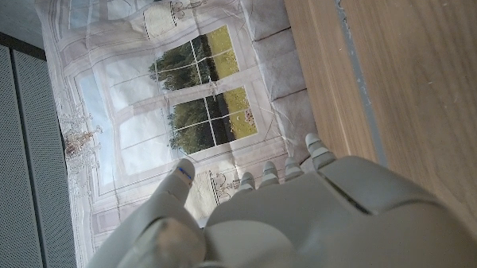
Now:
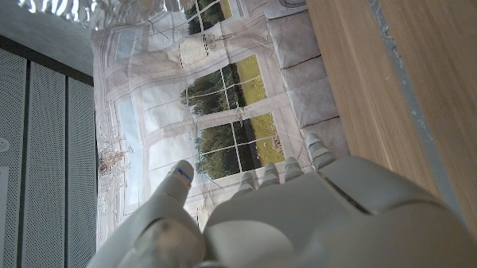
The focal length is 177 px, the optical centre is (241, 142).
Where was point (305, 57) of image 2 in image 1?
[276, 29]
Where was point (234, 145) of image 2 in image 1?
[208, 120]
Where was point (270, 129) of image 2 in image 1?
[243, 102]
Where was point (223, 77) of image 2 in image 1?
[194, 50]
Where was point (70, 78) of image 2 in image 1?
[15, 51]
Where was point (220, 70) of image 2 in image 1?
[190, 42]
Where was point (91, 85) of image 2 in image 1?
[43, 59]
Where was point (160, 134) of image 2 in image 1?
[130, 112]
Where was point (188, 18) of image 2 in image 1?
out of view
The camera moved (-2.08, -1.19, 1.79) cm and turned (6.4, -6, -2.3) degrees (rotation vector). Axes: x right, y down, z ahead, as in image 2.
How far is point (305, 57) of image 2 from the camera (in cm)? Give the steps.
In image 1: (276, 29)
Lens distortion: small, but non-square pixels can throw off triangulation
Estimated depth: about 53.9 cm
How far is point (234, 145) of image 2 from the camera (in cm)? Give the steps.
In image 1: (208, 120)
Lens distortion: small
Corrected for the turn = (208, 120) rotated by (-6.4, 6, 2.3) degrees = (228, 139)
Shift in x = 228 - 234 = -6 px, too small to triangulate
Estimated depth: about 51.1 cm
